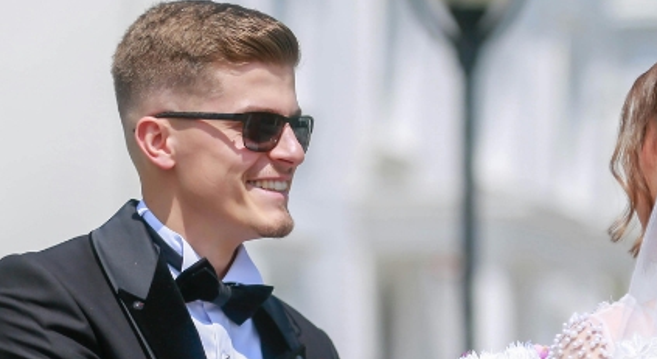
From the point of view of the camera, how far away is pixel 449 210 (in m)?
21.4

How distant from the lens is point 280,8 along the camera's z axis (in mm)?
20439

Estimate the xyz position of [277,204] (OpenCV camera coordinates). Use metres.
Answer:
(-0.10, 0.05, 3.76)

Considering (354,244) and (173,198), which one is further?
(354,244)

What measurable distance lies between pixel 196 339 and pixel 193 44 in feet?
1.89

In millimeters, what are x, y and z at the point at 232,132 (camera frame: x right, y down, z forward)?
(-188, -91, 3707)

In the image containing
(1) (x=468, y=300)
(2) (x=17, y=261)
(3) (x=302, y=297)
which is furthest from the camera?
(3) (x=302, y=297)

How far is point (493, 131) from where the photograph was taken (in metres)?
24.5

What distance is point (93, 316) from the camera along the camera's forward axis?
359 cm

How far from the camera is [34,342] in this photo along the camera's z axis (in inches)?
138

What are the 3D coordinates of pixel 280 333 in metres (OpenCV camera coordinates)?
(-0.10, 0.32, 3.96)

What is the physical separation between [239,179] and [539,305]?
21.2 meters

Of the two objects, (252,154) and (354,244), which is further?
(354,244)

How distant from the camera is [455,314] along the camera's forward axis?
22419 mm

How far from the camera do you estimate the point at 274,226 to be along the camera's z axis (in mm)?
3737

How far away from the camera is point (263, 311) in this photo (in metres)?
3.96

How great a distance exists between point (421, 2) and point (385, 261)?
1292 centimetres

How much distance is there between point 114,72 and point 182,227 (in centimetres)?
35

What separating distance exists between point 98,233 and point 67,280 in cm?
18

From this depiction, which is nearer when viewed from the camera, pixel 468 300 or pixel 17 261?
pixel 17 261

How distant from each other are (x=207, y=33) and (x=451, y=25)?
232 inches

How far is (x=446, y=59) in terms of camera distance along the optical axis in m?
22.8

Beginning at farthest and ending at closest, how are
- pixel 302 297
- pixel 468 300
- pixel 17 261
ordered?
pixel 302 297, pixel 468 300, pixel 17 261
